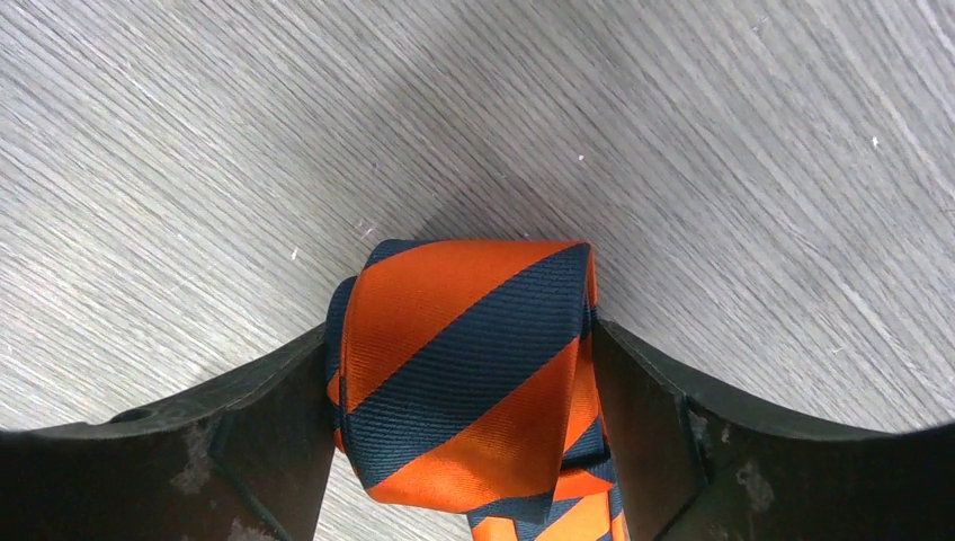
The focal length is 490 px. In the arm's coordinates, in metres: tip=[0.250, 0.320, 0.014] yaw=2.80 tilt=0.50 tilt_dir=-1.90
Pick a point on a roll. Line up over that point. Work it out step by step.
Roll: at (462, 348)
Where the gripper would land: (470, 327)
Offset right in the picture: about 0.000 m
Offset up in the picture: about 0.018 m, ignoring height (the point only appears below the landing spot because of the viewpoint)
Picture right, in the arm's axes = (cos(yaw), sin(yaw)) = (cos(2.80), sin(2.80)) = (-0.942, 0.335)
Picture up, in the arm's axes = (-sin(yaw), cos(yaw)) = (-0.335, -0.942)
Move = offset right * picture right + offset up * picture up = 0.000 * (-0.942, 0.335) + 0.018 * (-0.335, -0.942) = (-0.006, -0.017) m
Target = tip + move = (0.250, 0.320) + (-0.006, -0.017) = (0.244, 0.303) m
Length of the move = sqrt((-0.006)^2 + (-0.017)^2) = 0.018 m
Lined up before the move (within 0.02 m)? 0.018 < 0.02, so yes
